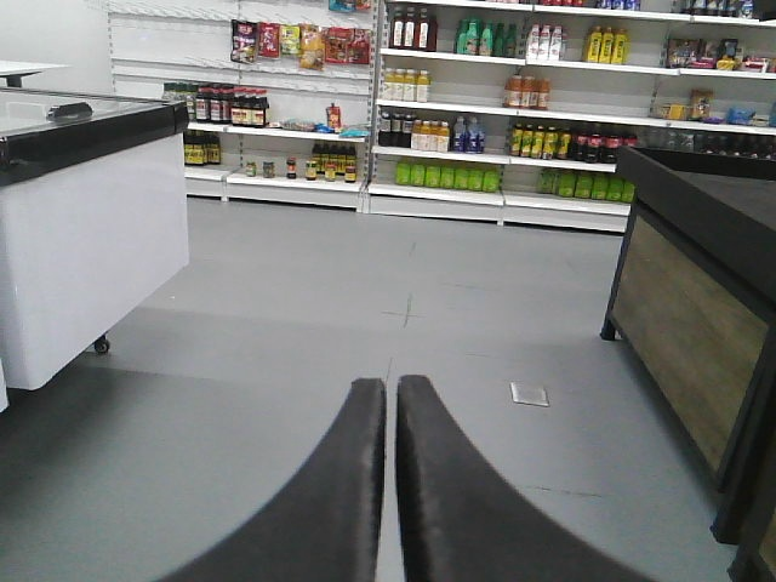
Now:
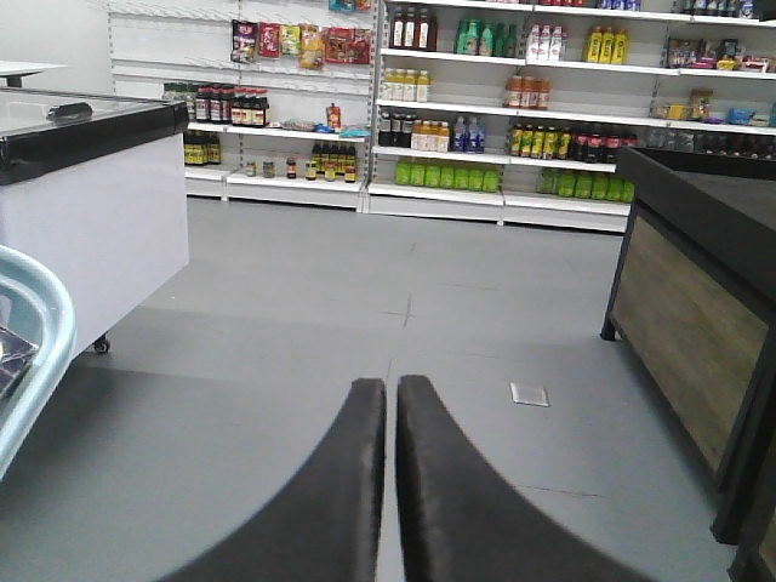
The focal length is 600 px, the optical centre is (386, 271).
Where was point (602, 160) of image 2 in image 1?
[602, 160]
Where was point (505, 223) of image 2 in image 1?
[505, 223]
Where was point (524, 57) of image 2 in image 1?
[524, 57]
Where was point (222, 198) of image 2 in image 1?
[222, 198]
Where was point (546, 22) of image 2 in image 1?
[546, 22]
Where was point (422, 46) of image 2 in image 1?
[422, 46]
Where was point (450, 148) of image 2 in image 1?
[450, 148]
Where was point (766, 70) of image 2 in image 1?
[766, 70]
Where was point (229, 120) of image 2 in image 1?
[229, 120]
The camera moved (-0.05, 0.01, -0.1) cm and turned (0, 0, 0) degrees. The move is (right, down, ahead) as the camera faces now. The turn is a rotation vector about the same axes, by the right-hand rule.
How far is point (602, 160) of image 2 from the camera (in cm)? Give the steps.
Match in image 1: (602, 160)
Lens distortion: small
With the camera's turn undone = (602, 160) rotated by (0, 0, 0) degrees = (602, 160)
Shift in x = 602 − 602 = 0 px, too small to triangulate
Depth ≈ 387.2 cm
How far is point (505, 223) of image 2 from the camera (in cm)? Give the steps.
Match in image 1: (505, 223)
Lens distortion: small
With the camera's turn undone = (505, 223) rotated by (0, 0, 0) degrees = (505, 223)
Shift in x = 505 − 505 = 0 px, too small to triangulate
Depth ≈ 391.3 cm
